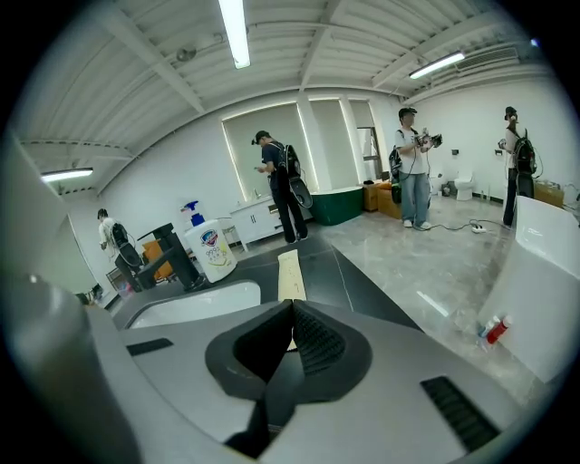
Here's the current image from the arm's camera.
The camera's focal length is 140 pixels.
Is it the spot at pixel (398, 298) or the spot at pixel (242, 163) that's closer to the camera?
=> The spot at pixel (398, 298).
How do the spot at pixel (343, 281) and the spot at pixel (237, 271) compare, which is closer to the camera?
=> The spot at pixel (343, 281).
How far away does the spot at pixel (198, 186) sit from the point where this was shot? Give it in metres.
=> ~2.37 metres.
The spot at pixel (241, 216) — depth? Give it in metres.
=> ~2.29 metres.
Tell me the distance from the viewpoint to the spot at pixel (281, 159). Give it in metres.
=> ~1.71 metres.
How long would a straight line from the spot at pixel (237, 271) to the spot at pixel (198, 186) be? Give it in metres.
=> ~2.86 metres.
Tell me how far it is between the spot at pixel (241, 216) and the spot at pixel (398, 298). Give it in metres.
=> ~2.36 metres.
